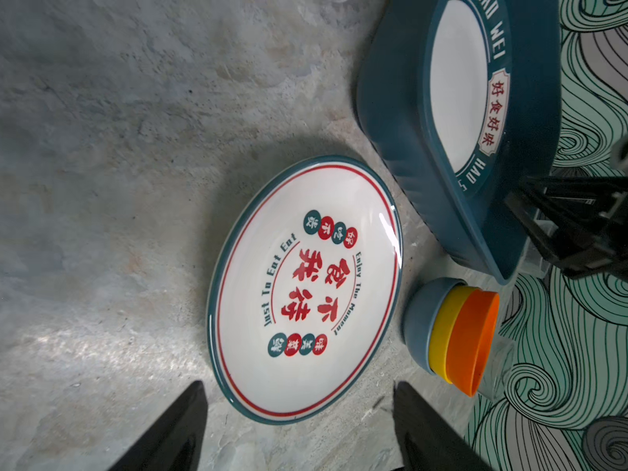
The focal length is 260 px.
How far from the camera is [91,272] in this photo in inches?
4.96

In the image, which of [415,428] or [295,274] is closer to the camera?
[415,428]

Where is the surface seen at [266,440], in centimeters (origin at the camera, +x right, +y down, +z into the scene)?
(-4.1, 16.5, 22.2)

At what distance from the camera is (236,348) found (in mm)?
169

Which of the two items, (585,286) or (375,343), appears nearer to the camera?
(375,343)

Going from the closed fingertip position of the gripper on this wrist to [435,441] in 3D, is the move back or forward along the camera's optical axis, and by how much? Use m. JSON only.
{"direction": "back", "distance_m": 0.025}

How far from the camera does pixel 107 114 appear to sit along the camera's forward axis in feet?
0.40

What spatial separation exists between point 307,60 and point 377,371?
31.6cm

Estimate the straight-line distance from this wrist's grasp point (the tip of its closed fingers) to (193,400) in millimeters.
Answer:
35

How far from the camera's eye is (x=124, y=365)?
0.14 m

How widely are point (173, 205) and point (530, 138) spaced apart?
0.50 metres

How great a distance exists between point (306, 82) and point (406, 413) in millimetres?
193

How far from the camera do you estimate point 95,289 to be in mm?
128

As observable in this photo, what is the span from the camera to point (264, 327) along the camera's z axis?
7.62 inches

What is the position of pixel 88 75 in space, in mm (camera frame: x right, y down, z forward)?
(-102, -68, 115)

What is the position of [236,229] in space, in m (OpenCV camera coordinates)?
(-0.044, -0.003, 0.146)

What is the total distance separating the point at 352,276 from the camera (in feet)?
0.83

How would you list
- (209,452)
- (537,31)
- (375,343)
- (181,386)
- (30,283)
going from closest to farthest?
(30,283), (181,386), (209,452), (375,343), (537,31)

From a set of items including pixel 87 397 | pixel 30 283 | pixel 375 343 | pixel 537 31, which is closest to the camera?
pixel 30 283

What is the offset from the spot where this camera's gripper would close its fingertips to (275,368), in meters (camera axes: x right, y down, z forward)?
(-0.025, 0.044, 0.110)

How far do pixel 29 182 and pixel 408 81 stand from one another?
0.20 m

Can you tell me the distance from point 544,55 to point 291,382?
438mm

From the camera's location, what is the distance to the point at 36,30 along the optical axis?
4.06 inches

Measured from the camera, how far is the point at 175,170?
144mm

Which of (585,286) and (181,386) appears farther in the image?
(585,286)

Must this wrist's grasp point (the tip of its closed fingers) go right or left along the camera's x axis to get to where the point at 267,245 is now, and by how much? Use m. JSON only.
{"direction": "left", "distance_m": 0.027}

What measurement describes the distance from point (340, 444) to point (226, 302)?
0.25m
